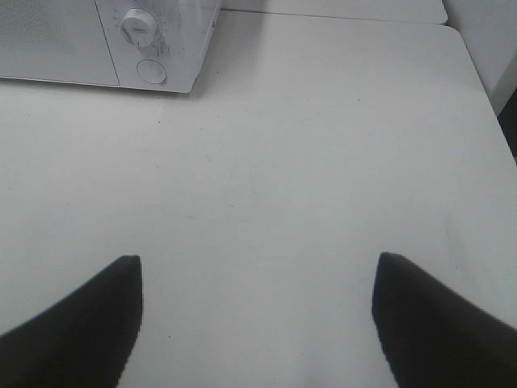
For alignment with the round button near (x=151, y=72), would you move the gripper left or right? Left.
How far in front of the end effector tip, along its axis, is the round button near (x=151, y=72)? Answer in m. 0.417 m.
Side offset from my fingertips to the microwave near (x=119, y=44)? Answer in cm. Left: 15.5 cm.
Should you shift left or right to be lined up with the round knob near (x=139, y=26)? Left.
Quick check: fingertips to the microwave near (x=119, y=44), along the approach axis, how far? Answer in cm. 40.2 cm.
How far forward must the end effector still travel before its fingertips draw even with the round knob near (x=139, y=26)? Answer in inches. 14.5 in.
